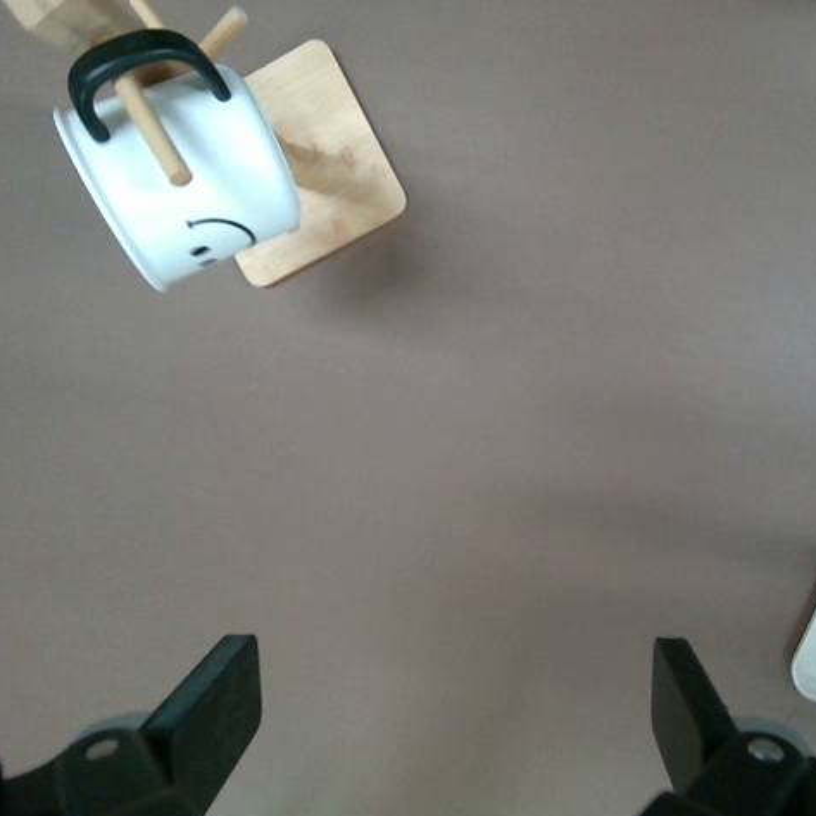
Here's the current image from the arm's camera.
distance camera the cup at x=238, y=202 Approximately 12.9 inches.
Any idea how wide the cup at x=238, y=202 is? Approximately 3.4 inches.
